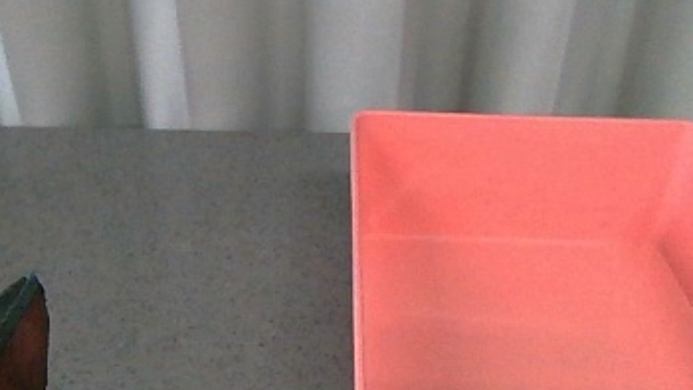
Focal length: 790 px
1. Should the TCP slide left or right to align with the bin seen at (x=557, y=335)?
Right
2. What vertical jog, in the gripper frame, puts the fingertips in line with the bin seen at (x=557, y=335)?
Down 29.1 cm
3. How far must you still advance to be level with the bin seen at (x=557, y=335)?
About 28.6 cm
